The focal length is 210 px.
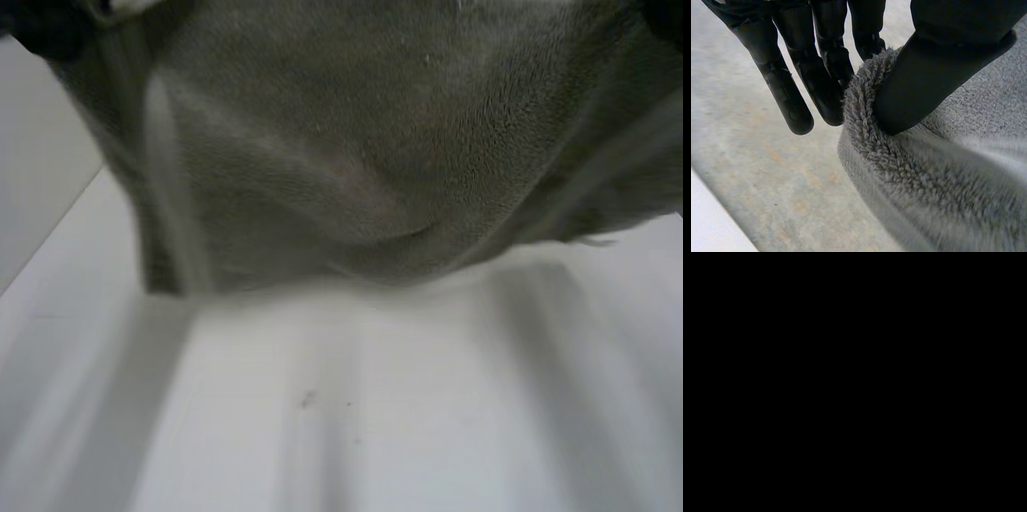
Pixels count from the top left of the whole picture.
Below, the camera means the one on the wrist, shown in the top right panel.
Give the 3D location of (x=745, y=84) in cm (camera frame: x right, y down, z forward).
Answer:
(-41.6, -15.8, 74.2)

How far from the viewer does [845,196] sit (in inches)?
27.40

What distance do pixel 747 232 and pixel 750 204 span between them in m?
0.084

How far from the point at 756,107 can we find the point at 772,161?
7.89 inches

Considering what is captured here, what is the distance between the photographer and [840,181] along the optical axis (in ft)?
2.305

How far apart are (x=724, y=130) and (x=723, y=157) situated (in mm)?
94

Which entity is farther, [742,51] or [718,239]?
[742,51]

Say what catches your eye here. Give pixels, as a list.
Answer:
- towel (943,173)

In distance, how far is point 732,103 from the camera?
726mm

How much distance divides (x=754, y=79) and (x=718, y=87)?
5.06 inches

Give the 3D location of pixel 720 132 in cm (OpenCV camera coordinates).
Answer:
(-47.9, 1.8, 70.4)

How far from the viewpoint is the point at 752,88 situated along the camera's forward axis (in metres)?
0.740

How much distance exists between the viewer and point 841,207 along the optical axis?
0.689 metres

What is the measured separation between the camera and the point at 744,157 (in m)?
0.695

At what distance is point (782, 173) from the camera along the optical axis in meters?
0.693

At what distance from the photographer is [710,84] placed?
0.734 meters
